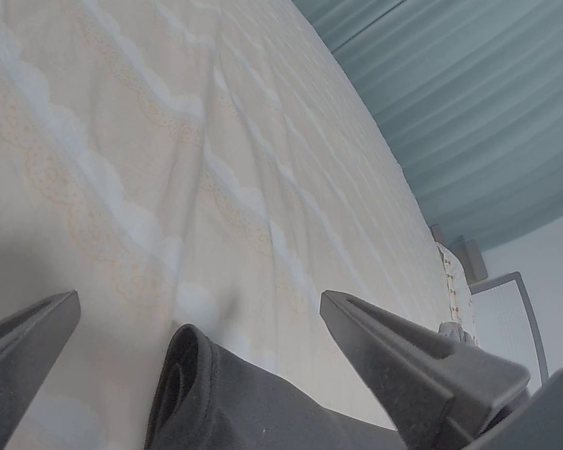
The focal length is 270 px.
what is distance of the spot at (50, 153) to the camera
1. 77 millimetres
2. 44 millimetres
1
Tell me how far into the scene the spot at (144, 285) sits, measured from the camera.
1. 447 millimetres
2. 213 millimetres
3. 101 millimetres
3
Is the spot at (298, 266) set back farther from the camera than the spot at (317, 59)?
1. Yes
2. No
2
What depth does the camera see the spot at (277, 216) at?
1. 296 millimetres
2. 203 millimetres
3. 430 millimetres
2
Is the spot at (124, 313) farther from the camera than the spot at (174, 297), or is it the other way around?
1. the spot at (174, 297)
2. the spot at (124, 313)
1
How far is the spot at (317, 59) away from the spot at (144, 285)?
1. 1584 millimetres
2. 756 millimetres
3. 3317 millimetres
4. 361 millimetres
2
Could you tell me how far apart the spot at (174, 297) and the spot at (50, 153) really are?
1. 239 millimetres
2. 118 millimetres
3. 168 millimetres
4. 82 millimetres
4
